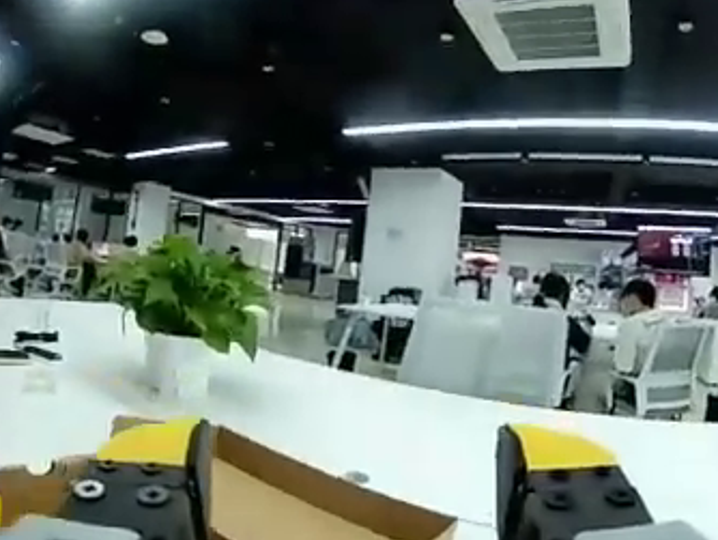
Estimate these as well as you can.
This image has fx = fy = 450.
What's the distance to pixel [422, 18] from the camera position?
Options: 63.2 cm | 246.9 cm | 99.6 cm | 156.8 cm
246.9 cm
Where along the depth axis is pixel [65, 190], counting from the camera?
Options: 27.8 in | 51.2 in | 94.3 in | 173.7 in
173.7 in
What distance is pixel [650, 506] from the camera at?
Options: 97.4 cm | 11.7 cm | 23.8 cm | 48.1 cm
48.1 cm
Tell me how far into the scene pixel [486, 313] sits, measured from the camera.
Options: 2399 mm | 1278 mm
1278 mm
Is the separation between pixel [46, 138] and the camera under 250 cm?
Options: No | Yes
No
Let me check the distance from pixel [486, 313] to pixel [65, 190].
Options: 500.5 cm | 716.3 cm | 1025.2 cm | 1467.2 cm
500.5 cm
